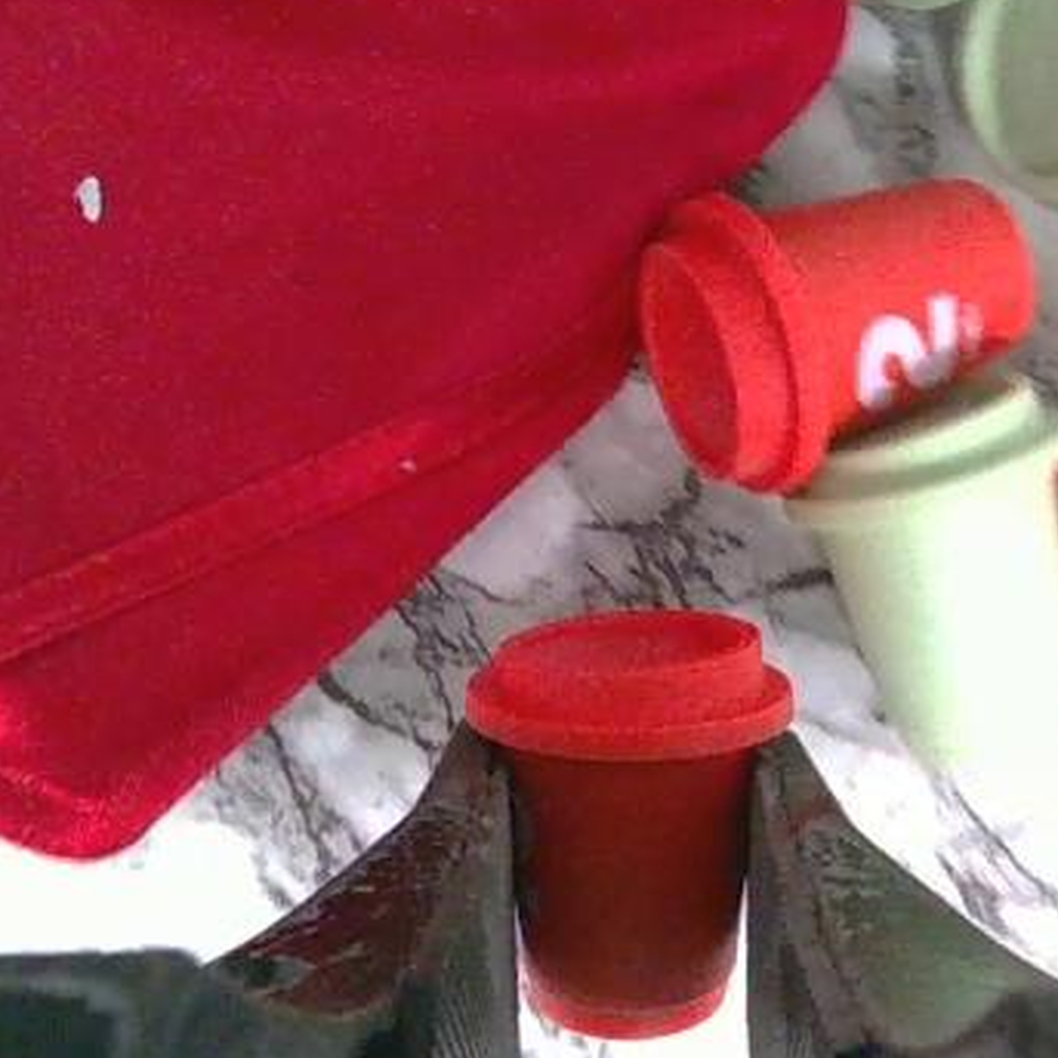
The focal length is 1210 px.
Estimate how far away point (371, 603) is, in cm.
15.3
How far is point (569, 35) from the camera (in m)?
0.135
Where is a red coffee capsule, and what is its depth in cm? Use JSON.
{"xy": [797, 322], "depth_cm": 13.1}
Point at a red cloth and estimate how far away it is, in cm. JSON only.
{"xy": [208, 198], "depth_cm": 14.6}
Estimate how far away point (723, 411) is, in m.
0.141
